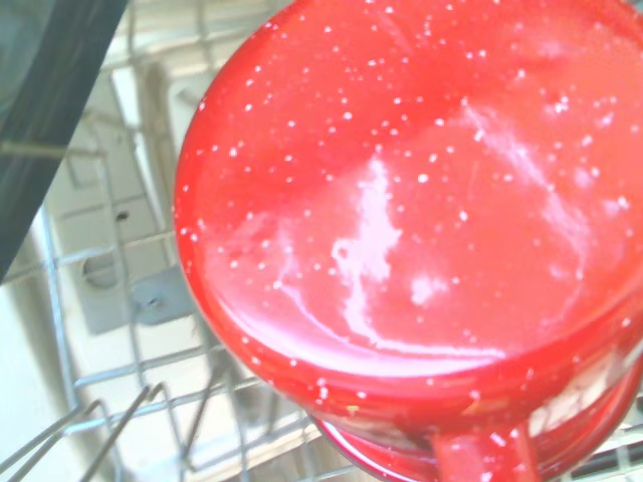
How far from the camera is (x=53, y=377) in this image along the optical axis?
0.489 meters

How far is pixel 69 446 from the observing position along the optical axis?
1.672 feet

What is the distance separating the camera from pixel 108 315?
1.639 ft

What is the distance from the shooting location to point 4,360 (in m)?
0.481

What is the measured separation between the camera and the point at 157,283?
344mm

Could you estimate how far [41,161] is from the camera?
0.262m

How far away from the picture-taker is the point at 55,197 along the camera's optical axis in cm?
48.6

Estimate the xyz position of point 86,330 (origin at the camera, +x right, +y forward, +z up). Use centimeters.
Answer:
(-20.2, 50.3, -7.2)

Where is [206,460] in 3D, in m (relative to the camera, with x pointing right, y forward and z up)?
(-0.112, 0.548, -0.195)

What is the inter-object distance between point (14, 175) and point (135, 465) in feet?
1.197

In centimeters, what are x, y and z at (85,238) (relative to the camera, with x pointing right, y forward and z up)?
(-19.9, 49.4, 0.5)

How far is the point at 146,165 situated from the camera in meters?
0.509

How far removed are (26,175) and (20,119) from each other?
0.077ft

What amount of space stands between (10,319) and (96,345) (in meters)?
0.068

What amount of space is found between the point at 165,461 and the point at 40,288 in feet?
0.611

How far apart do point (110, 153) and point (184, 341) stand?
17.2 centimetres

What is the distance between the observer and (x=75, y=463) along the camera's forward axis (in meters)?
0.512
